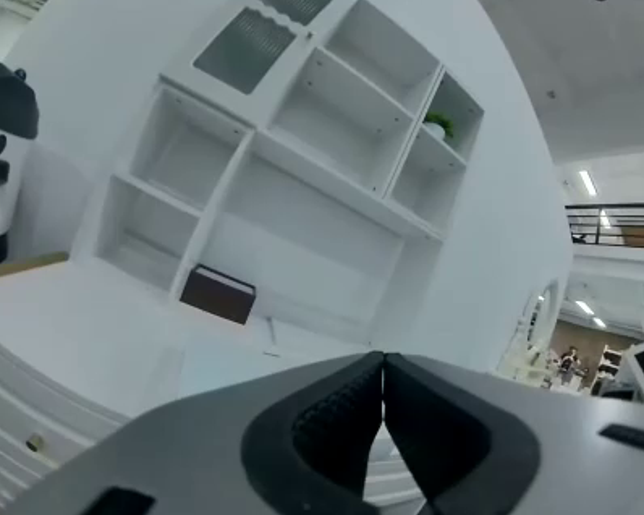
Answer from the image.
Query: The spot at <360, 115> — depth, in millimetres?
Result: Approx. 805 millimetres
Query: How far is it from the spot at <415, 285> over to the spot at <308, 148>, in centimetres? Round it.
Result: Approx. 63 centimetres
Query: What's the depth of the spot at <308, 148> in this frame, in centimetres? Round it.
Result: Approx. 83 centimetres
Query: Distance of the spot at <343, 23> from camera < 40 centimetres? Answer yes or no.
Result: No
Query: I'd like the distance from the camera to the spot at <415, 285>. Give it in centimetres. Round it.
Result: Approx. 83 centimetres
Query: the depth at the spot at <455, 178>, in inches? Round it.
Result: Approx. 31 inches
